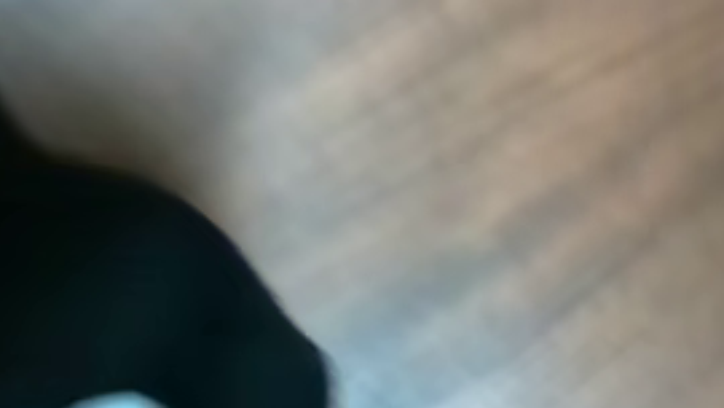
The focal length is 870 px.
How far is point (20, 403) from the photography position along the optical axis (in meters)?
0.18

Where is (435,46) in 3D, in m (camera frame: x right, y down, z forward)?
(0.016, -0.035, 0.206)

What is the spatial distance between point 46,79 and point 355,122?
0.222 feet

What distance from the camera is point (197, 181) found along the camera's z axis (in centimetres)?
19.4

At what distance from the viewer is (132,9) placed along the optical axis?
18.4cm

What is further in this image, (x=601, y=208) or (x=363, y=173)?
(x=601, y=208)

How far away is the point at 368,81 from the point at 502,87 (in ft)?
0.11

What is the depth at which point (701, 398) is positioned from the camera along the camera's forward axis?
9.80 inches

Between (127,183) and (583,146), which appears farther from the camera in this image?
(583,146)

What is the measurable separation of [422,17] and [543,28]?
1.19 inches

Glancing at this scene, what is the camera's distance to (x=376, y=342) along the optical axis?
0.21 metres

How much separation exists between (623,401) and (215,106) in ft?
0.45

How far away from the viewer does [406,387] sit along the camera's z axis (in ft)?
0.72

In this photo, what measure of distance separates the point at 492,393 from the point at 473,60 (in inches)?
3.35

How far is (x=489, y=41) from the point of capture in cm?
20.9

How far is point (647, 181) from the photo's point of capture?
22.9 cm

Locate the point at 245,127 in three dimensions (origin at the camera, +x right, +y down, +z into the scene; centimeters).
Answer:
(-2.6, -1.7, 19.5)

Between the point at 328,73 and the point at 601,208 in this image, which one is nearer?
the point at 328,73

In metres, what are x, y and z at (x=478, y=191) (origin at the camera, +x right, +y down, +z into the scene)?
(0.028, -0.003, 0.216)

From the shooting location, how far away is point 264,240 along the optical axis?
20.1 centimetres

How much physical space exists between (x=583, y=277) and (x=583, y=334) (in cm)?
1.6
